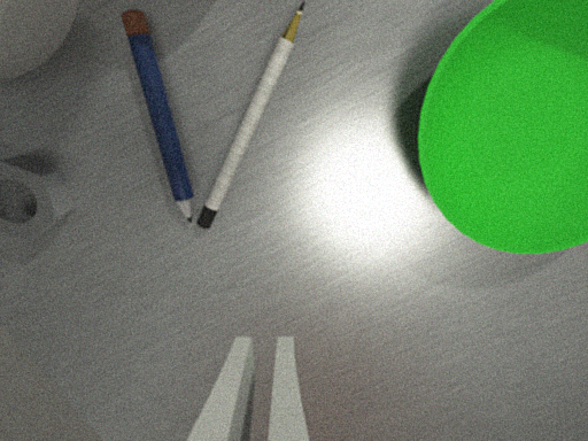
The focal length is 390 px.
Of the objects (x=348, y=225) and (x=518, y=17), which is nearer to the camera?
(x=518, y=17)

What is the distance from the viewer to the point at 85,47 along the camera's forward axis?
201 mm

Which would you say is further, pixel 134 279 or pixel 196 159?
pixel 134 279

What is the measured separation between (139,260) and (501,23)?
233 mm

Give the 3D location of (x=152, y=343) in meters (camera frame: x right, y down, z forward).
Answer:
(-0.094, 0.082, 0.257)

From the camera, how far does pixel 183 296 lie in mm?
246

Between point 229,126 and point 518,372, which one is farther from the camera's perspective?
point 518,372

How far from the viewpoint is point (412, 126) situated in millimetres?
216

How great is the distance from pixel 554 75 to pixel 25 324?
0.34 meters

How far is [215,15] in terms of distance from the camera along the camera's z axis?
197 millimetres

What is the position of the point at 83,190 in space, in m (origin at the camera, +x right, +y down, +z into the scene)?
(-0.121, -0.018, 0.224)

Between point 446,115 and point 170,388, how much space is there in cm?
24.6

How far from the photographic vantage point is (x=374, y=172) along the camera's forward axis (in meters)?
0.22

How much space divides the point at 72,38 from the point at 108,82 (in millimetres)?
26

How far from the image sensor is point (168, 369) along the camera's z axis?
26.3 cm

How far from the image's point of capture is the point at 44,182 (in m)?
0.20

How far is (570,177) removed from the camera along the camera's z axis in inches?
8.63
